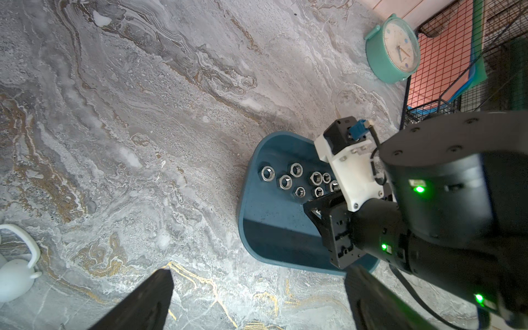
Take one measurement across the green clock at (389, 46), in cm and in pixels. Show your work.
Actual size: about 12.3 cm
Edge pixels: (375, 26), (409, 75)
Apparent size = sqrt((409 - 375)^2 + (75 - 26)^2) = 60 px
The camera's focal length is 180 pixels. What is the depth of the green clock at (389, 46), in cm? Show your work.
Depth = focal length * actual size / apparent size = 180 * 12.3 / 60 = 36.9 cm
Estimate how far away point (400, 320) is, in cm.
6.0
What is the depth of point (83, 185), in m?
0.225
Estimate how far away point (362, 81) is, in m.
0.401
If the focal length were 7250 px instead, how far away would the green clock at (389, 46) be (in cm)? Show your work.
Depth = focal length * actual size / apparent size = 7250 * 12.3 / 60 = 1486.2 cm
